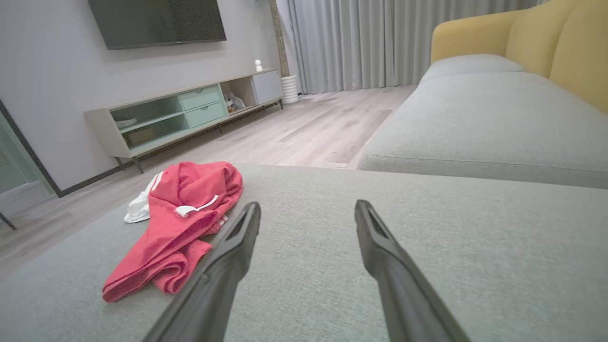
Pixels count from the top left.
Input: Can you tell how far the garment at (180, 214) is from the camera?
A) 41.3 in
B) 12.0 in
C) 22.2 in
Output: B)
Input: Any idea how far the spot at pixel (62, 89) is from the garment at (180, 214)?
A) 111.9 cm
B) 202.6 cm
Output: B)
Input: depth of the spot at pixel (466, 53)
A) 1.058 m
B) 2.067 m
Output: B)
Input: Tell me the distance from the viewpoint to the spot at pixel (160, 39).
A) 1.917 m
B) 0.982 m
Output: A)
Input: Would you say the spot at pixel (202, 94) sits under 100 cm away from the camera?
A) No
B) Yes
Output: A)
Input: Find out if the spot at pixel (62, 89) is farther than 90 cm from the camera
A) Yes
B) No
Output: A)
